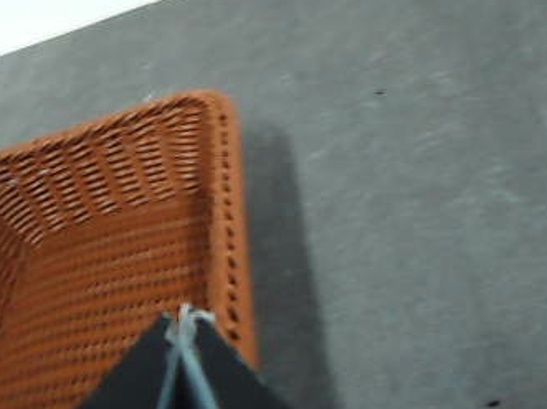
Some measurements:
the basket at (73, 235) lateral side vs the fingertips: Left
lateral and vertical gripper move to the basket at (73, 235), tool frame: 7.2 cm left / 12.6 cm down
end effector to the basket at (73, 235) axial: 31.2 cm
